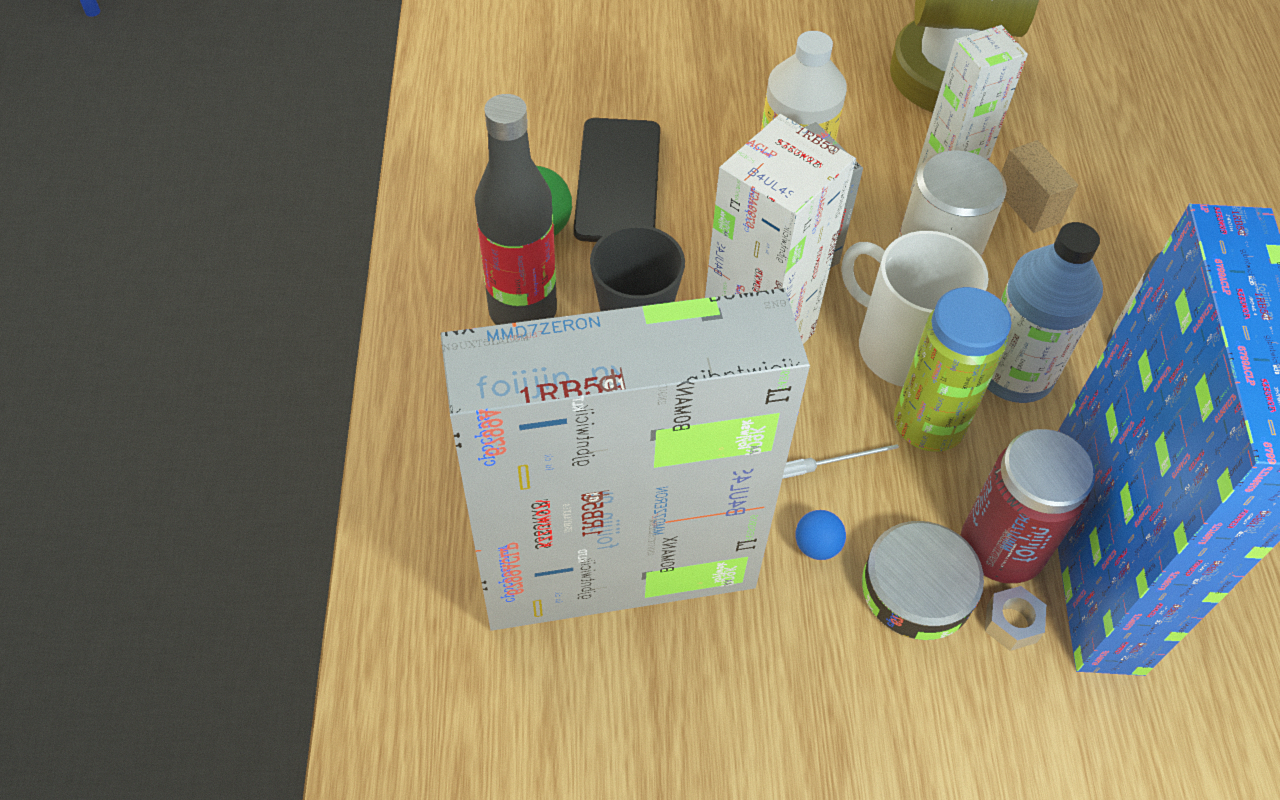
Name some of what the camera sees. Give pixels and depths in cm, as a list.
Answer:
- jar (1028,504): 85.1 cm
- phone (616,176): 115.7 cm

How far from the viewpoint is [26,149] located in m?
2.221

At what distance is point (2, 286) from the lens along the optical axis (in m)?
2.050

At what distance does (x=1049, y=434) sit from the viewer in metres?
0.872

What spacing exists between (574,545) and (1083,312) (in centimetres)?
43.0

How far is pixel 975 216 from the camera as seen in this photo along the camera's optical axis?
3.317ft

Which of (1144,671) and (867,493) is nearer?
(1144,671)

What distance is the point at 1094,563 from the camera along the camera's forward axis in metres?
0.882

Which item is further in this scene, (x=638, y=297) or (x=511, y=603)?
(x=638, y=297)

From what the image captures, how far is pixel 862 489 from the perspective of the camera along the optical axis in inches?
38.89

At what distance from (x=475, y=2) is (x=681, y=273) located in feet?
1.596

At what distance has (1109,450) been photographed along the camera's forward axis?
86.6 centimetres

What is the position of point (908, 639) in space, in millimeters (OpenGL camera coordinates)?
(199, -177, -918)

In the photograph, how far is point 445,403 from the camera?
1023 millimetres

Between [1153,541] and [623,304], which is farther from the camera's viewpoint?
[623,304]

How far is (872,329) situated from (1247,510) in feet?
1.236

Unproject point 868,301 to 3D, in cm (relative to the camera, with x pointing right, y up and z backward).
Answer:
(19.5, 8.4, -105.7)

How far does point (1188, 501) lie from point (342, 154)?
1800 mm
